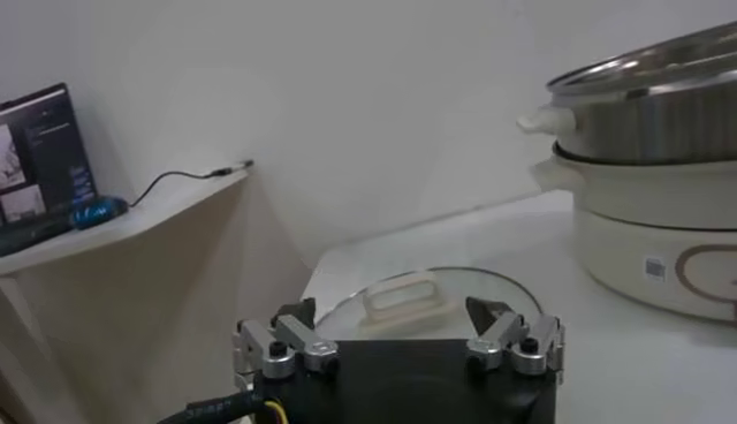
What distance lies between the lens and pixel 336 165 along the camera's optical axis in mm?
760

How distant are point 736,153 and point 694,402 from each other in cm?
17.4

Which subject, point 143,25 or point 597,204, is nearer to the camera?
point 597,204

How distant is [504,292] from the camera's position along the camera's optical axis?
0.460 meters

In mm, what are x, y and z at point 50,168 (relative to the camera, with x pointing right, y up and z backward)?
(-641, 99, -756)

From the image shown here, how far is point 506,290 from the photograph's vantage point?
462 mm

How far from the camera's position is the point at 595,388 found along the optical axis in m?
0.297

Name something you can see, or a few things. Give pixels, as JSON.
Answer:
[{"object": "glass lid", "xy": [400, 300]}]

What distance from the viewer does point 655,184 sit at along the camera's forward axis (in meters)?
0.302

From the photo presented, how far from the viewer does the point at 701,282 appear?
30.3 centimetres

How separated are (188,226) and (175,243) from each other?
0.057 meters

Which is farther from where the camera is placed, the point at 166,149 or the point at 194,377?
the point at 194,377

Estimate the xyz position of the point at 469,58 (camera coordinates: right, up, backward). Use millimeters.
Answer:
(179, 284, -672)

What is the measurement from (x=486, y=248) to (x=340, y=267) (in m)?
0.258

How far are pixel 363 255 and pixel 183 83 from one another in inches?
19.16

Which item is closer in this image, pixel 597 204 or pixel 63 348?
pixel 597 204

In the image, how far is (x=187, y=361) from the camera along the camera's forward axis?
95.7 centimetres

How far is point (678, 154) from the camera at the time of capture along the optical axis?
28.1cm
